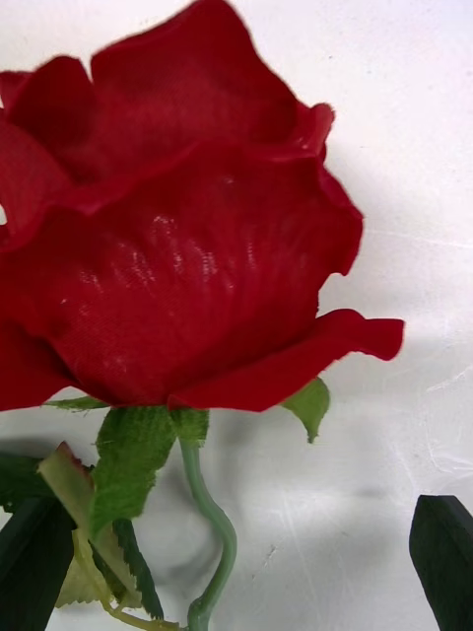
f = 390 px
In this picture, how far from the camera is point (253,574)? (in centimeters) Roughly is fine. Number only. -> 12
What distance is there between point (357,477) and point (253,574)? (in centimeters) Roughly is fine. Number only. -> 5
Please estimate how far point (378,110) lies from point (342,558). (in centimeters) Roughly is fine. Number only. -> 13
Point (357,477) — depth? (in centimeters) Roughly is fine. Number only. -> 12
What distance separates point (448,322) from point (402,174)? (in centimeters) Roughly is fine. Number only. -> 4
